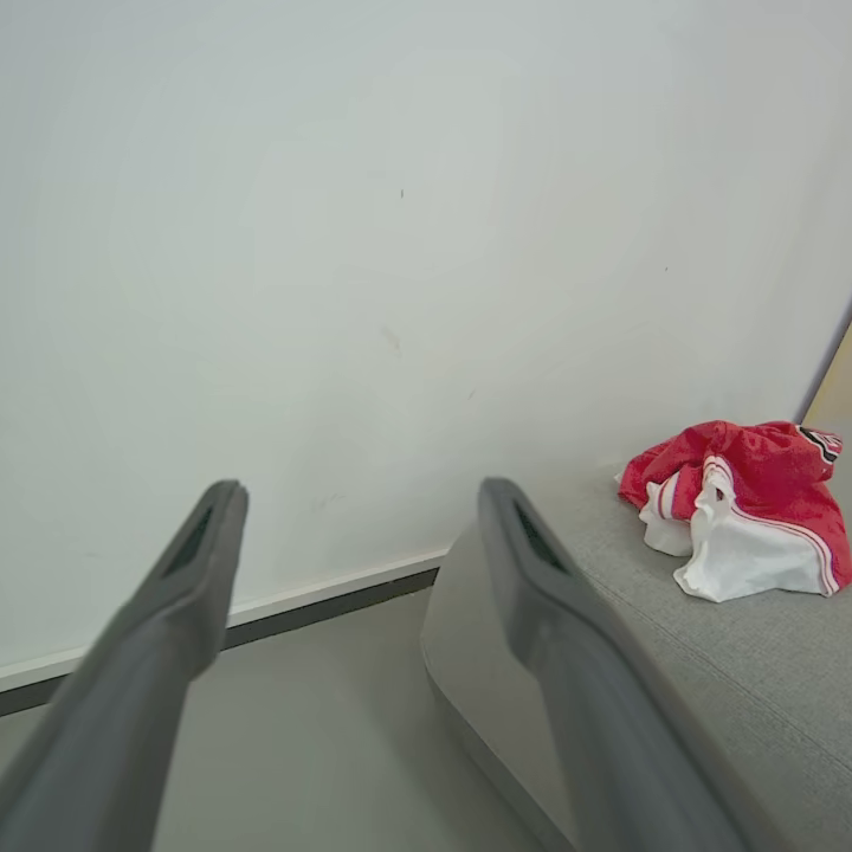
* **width of the cloth at 729,495:** 175 millimeters
* **the cloth at 729,495 camera distance:** 465 millimeters
